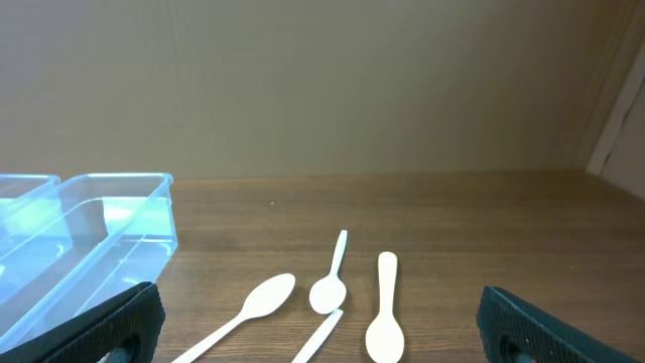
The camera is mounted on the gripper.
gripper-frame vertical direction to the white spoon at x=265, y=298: down
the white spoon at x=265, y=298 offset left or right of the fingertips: 6 centimetres left
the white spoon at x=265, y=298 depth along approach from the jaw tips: 19 centimetres
